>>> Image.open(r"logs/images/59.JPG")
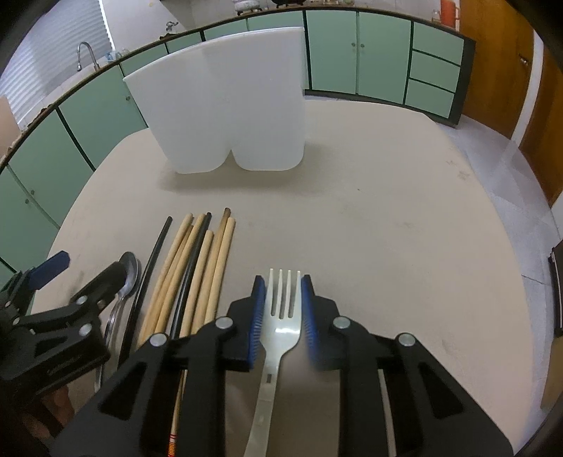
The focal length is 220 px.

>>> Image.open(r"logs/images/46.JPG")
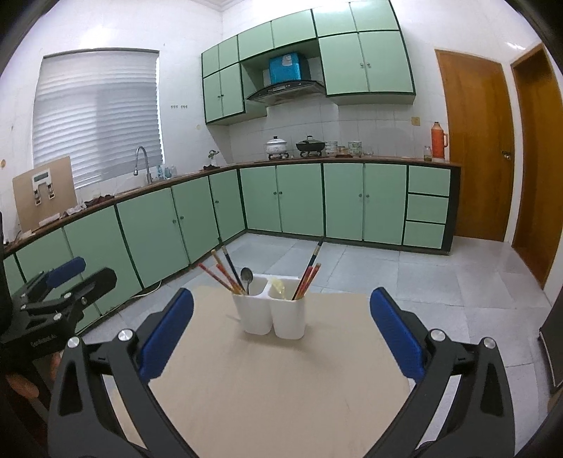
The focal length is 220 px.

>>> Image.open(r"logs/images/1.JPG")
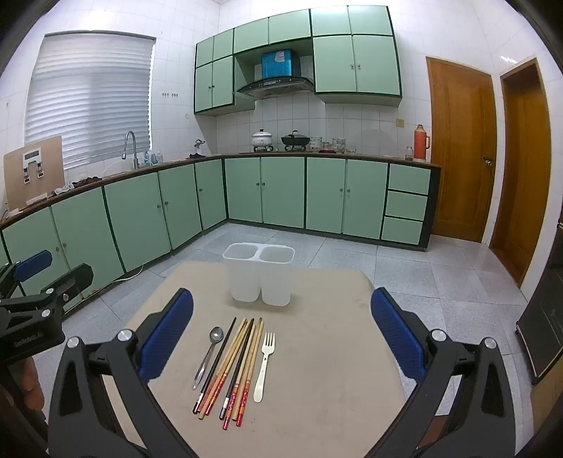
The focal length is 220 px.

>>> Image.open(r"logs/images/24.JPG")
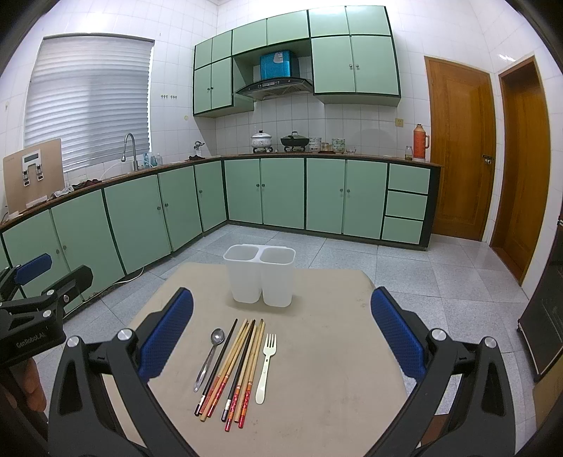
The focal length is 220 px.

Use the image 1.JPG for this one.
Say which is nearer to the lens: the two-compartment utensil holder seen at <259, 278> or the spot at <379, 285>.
Comparing how far the two-compartment utensil holder seen at <259, 278> and the spot at <379, 285> are from the camera, the nearer is the two-compartment utensil holder seen at <259, 278>.
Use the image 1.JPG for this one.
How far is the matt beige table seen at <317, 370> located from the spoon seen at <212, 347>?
The estimated distance from the spoon seen at <212, 347> to the matt beige table seen at <317, 370> is 201 mm.
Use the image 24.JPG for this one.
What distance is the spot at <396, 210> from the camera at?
The spot at <396, 210> lies at roughly 1668 mm from the camera.
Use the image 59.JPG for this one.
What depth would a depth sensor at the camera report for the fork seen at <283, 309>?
The fork seen at <283, 309> has a depth from the camera of 121 mm.
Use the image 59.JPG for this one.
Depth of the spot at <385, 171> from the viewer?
Seen from the camera, the spot at <385, 171> lies at a depth of 180 mm.
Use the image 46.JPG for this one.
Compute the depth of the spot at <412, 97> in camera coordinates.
Measured from the camera, the spot at <412, 97> is 1304 mm away.
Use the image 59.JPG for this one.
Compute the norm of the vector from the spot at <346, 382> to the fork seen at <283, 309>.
The spot at <346, 382> and the fork seen at <283, 309> are 75 mm apart.
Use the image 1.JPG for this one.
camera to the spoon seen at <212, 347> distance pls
The picture puts the spoon seen at <212, 347> at a depth of 356 mm.
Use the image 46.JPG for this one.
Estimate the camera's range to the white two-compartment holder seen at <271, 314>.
The camera sees the white two-compartment holder seen at <271, 314> at a depth of 427 mm.
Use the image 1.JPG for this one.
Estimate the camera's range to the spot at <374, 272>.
Measured from the camera, the spot at <374, 272> is 1456 mm away.
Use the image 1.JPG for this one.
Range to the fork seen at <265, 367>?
In camera coordinates, the fork seen at <265, 367> has a depth of 323 mm.
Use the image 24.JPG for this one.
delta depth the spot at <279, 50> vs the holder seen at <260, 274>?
Behind the holder seen at <260, 274>, at a greater camera distance, sits the spot at <279, 50>, by 1244 mm.
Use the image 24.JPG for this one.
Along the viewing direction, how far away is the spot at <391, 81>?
Seen from the camera, the spot at <391, 81> lies at a depth of 1340 mm.
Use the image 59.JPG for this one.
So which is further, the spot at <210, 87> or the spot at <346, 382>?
As for the spot at <210, 87> and the spot at <346, 382>, the farther away is the spot at <210, 87>.
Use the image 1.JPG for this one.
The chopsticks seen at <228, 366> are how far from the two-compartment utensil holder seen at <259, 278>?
From the two-compartment utensil holder seen at <259, 278> to the chopsticks seen at <228, 366> it is 206 mm.
